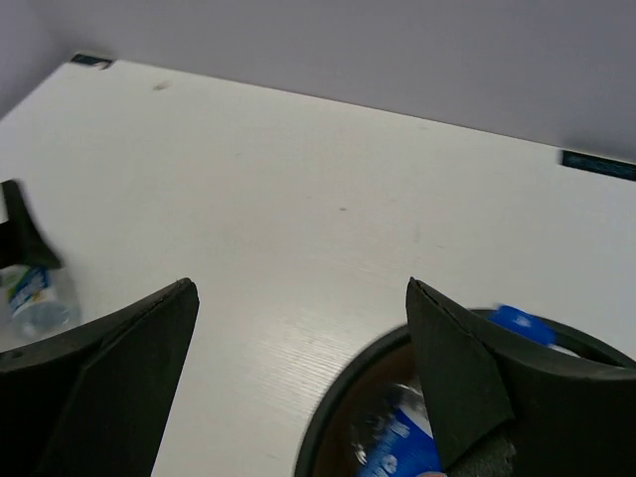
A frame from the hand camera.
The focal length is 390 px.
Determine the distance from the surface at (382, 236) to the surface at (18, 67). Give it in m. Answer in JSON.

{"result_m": 0.831}

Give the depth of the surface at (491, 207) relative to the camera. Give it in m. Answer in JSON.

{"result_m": 0.545}

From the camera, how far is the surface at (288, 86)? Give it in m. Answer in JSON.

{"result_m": 0.708}

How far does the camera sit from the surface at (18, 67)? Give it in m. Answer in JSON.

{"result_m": 0.795}

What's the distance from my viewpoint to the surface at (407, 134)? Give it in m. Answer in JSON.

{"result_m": 0.631}

